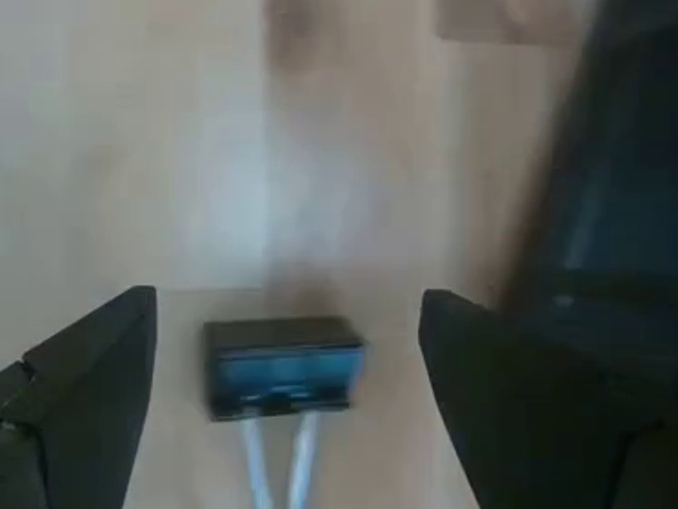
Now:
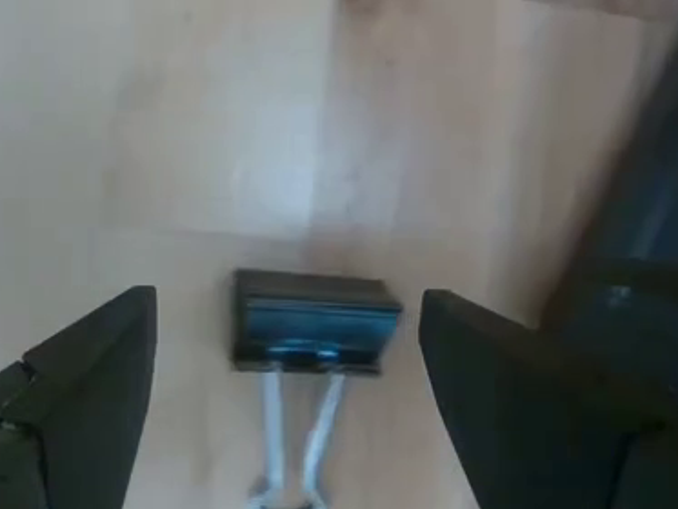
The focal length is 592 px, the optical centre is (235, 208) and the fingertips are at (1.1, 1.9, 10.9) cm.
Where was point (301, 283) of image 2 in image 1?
[267, 329]
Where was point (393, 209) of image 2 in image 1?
[344, 248]
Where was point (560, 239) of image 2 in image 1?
[502, 258]
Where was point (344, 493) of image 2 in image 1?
out of view
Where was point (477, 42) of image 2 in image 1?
[400, 82]
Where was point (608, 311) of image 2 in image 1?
[554, 321]
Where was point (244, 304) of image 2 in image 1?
[216, 356]
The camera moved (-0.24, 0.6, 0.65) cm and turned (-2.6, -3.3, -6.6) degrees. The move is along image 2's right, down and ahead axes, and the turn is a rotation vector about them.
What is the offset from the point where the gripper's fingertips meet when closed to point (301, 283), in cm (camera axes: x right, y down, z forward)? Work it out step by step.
Same point in image 1: (267, 329)
Lens distortion: small
Corrected for the turn = (267, 329) rotated by (2.6, 3.3, 6.6) degrees = (288, 307)
Disparity in y = 307 - 283 = 24 px
Pixels from centre = 307 - 208 = 99 px
Depth = (focal length · move down - pixels from centre · move ahead) / disparity = (592 · 0.6 - 99 · 0.65) / 24 = (355.2 - 64.35) / 24 = 290.85 / 24 = 12.1 cm
Right of the camera = (x - centre x) · depth / focal length = (301 - 235) · 12.1 / 592 = 1.3 cm
Down from the camera = (y - centre y) · depth / focal length = (283 - 208) · 12.1 / 592 = 1.5 cm
From the fingertips = (right, down, depth) - fingertips = (1.3, 1.5, 12.1) - (1.1, 1.9, 10.9) = (0.2, -0.4, 1.2) cm
If I closed now, would that point be between the fingertips? maybe
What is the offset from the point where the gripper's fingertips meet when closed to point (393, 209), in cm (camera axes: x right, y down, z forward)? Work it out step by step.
Same point in image 1: (344, 248)
Lens distortion: small
Corrected for the turn = (344, 248) rotated by (2.6, 3.3, 6.6) degrees = (375, 236)
Disparity in y = 236 - 209 = 27 px
Pixels from centre = 236 - 208 = 28 px
Depth = (focal length · move down - pixels from centre · move ahead) / disparity = (592 · 0.6 - 28 · 0.65) / 27 = (355.2 - 18.2) / 27 = 337 / 27 = 12.5 cm
Right of the camera = (x - centre x) · depth / focal length = (393 - 235) · 12.5 / 592 = 3.3 cm
Down from the camera = (y - centre y) · depth / focal length = (209 - 208) · 12.5 / 592 = 0.0 cm
From the fingertips = (right, down, depth) - fingertips = (3.3, 0.0, 12.5) - (1.1, 1.9, 10.9) = (2.2, -1.9, 1.6) cm
If I closed now, would that point be between the fingertips? no
